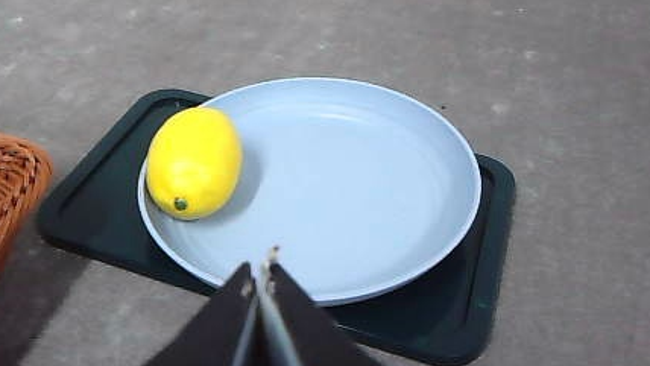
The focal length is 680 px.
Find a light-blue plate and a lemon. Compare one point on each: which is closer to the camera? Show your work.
Light-blue plate: pixel (360, 181), depth: about 42.5 cm
Lemon: pixel (195, 154), depth: about 37.9 cm
Depths: 37.9 < 42.5
Answer: lemon
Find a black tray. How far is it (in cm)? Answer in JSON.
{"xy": [435, 321], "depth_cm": 35.0}
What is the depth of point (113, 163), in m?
0.46
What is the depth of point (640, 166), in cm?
44.6
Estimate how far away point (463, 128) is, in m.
0.48
